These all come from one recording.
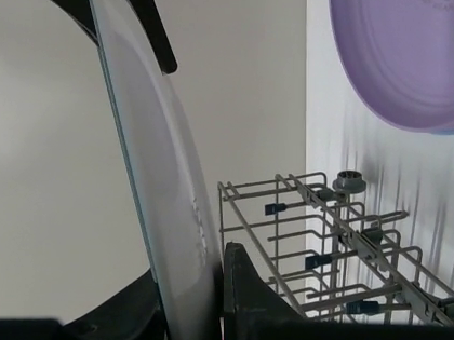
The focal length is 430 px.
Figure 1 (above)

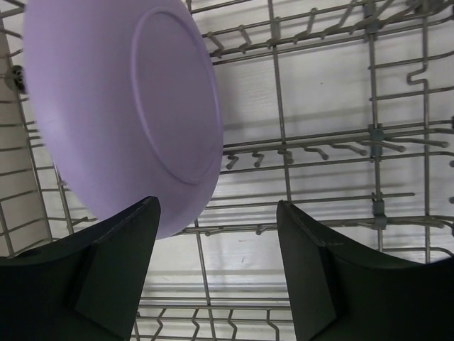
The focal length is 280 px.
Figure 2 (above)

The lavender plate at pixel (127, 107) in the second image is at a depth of 0.156 meters.
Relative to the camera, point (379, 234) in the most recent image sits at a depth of 0.315 meters.
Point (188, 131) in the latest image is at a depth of 0.207 meters.
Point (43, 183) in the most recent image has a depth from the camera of 0.403 meters.
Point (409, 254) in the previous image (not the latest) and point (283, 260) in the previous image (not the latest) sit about 0.312 meters from each other.
